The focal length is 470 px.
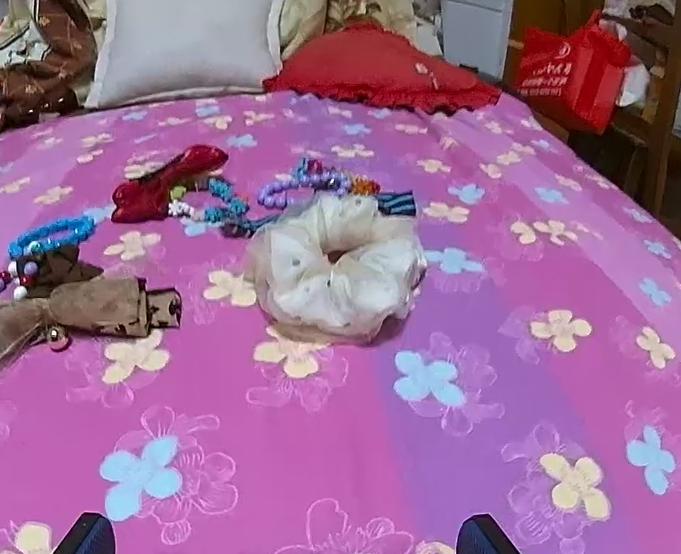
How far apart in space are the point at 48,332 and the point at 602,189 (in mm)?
637

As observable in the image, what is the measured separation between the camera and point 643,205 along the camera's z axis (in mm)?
1005

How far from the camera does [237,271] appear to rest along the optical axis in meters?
0.29

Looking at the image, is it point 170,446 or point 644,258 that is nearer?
point 170,446

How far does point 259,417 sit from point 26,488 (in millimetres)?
111

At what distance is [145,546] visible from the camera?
0.14 m

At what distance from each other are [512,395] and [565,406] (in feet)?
0.11

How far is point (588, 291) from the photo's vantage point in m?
0.32

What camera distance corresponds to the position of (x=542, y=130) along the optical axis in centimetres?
73.0

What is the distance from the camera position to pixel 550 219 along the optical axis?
427 millimetres

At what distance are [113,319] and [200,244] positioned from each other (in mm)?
106

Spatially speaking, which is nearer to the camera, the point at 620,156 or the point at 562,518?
the point at 562,518

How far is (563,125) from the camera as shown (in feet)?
3.52

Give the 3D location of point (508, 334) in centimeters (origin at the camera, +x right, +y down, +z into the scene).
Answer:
(10.2, 3.0, 26.7)

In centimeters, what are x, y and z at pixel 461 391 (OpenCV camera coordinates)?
(6.2, 5.5, 22.4)

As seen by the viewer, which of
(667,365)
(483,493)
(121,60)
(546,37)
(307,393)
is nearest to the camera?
(483,493)

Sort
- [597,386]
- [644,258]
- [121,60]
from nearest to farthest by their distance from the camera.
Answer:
[597,386] → [644,258] → [121,60]

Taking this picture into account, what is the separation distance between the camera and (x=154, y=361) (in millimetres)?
221

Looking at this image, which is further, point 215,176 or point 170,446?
point 215,176

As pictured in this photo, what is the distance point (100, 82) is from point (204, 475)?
37.88 inches

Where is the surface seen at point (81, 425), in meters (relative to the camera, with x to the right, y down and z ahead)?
(-0.119, 0.064, 0.182)

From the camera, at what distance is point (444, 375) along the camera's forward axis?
0.23 m

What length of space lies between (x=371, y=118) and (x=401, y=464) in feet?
1.83
